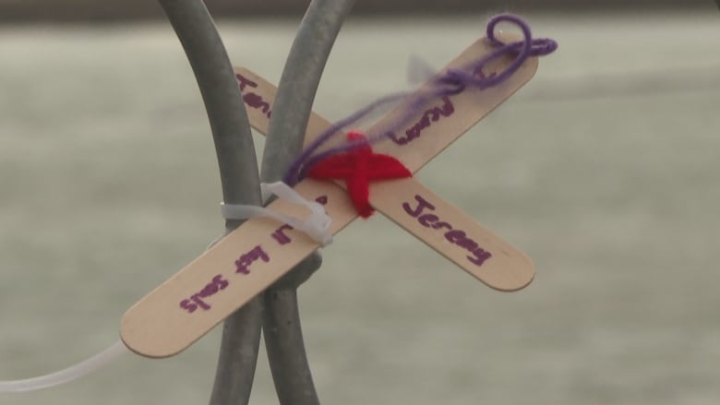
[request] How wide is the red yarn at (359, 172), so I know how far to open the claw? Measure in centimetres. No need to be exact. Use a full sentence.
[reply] The breadth of the red yarn at (359, 172) is about 3 cm.
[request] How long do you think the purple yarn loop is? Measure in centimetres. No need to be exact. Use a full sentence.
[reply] Along its longest axis, the purple yarn loop measures 10 cm.
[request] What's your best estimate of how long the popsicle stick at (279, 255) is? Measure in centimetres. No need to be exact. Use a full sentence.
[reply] Based on the photo, the length of the popsicle stick at (279, 255) is estimated at 15 cm.
